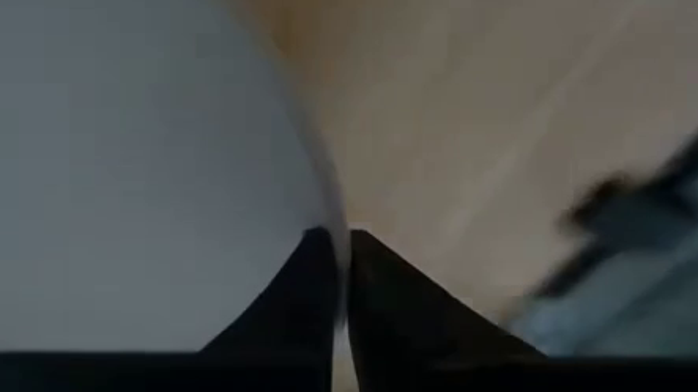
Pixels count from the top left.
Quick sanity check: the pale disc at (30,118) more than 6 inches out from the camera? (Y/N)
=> N
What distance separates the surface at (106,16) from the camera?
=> about 4.2 inches
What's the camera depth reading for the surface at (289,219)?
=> about 5.2 inches
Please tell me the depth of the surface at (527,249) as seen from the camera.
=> about 8.7 inches
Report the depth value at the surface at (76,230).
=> about 5.4 inches
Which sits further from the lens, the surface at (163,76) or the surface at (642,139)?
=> the surface at (642,139)
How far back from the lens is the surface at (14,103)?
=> about 4.5 inches
